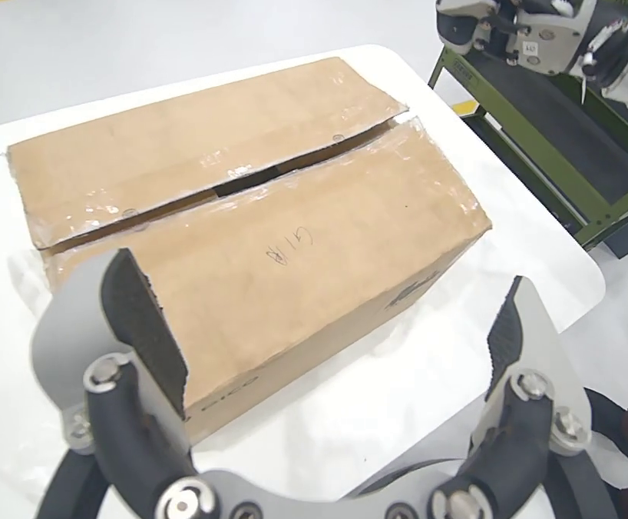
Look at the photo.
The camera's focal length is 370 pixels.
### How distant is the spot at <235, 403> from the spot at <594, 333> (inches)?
Estimated: 52.4 in.

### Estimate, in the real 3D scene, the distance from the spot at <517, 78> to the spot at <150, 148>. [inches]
They're about 45.2 in apart.

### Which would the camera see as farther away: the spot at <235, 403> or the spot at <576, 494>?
The spot at <235, 403> is further.

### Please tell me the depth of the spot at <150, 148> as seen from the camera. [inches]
The depth is 11.1 in.

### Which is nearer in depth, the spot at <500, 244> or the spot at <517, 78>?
It's the spot at <500, 244>.

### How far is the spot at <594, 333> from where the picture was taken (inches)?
It's 45.5 in away.

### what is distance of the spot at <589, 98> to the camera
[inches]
Close to 39.9 in.

